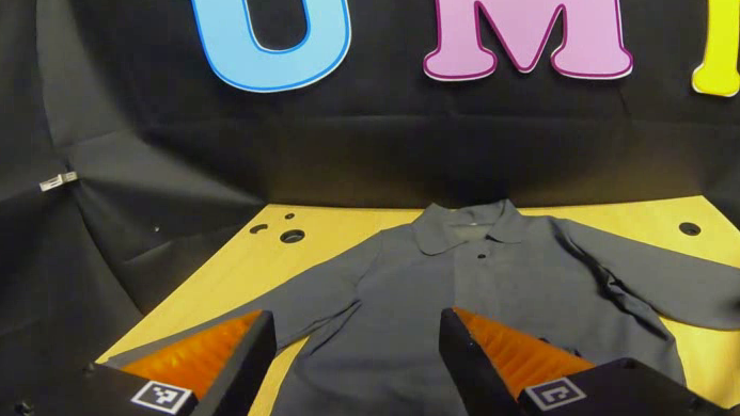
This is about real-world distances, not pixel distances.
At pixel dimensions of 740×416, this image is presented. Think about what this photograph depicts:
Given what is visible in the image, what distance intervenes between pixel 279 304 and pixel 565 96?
60.0 cm

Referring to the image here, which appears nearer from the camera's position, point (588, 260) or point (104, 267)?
point (588, 260)

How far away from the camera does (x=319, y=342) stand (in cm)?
43.4

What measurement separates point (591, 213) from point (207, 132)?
841 mm

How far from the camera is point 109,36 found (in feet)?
1.702

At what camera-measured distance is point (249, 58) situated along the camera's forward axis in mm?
528

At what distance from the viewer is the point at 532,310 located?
405 mm

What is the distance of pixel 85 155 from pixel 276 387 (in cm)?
72.2

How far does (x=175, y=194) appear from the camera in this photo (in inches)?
29.61

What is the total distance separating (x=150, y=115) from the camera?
2.124 feet

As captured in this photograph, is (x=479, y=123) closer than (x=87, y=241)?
Yes

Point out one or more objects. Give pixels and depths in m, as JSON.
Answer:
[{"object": "garment", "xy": [419, 326], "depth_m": 0.434}]

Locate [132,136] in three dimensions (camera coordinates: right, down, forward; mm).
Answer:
(-578, -181, 671)

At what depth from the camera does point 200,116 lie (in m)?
0.637

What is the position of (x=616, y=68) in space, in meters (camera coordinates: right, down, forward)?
(0.405, -0.235, 0.401)

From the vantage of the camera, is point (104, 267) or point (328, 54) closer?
point (328, 54)

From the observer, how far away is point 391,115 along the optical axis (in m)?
0.569

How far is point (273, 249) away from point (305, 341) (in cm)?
27.0
